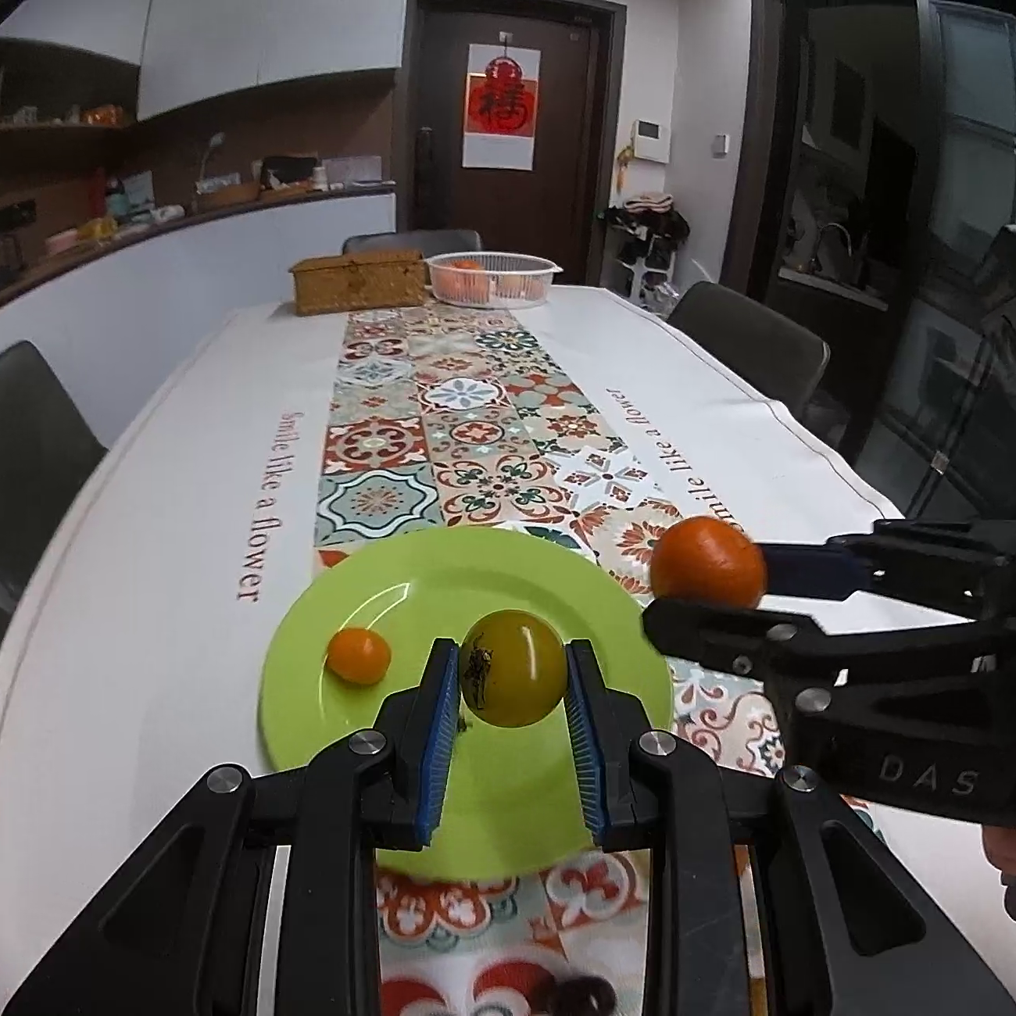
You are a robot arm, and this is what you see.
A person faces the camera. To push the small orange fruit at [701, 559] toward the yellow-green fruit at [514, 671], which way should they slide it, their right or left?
Right
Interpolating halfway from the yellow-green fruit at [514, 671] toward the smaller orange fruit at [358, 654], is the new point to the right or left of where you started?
Left
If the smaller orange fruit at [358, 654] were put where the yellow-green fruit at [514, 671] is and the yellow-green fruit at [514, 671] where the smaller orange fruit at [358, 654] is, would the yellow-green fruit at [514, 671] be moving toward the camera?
No
